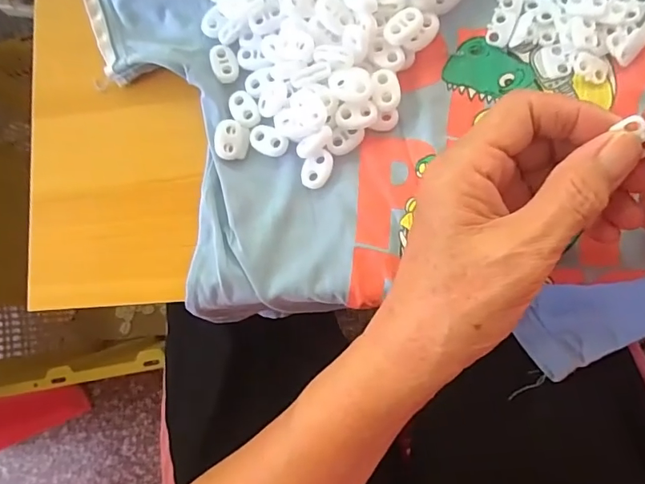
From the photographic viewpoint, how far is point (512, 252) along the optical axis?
6.98 inches

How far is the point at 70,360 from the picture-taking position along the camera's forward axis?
73.2cm

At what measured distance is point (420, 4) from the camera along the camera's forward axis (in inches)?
9.92

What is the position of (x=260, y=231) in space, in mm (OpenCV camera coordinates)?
(-34, -6, 262)

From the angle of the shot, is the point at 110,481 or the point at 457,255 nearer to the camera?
the point at 457,255

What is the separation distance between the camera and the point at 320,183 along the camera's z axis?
262mm

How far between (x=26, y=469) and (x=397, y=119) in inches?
35.75

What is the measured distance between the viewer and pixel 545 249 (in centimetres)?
17.8

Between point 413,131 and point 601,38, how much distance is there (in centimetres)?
10.7

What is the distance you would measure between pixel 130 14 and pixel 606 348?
0.386 metres

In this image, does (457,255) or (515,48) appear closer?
(457,255)

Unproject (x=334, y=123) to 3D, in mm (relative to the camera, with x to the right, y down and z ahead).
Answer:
(6, -65, 258)

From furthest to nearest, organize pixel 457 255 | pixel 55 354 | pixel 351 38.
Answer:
pixel 55 354
pixel 351 38
pixel 457 255

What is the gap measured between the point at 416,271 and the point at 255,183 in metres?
0.112

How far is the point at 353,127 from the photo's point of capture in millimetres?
256

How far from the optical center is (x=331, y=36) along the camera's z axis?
0.841ft

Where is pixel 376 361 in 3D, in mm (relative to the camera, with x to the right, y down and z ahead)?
(23, 51, 206)

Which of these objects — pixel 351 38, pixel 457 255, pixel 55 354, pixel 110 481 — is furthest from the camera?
pixel 110 481

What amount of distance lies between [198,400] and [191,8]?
0.960ft

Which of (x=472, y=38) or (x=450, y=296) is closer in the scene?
(x=450, y=296)

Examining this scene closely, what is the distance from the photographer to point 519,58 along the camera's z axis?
259mm

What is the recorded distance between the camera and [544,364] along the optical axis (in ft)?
1.154

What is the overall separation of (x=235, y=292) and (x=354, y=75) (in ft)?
0.442
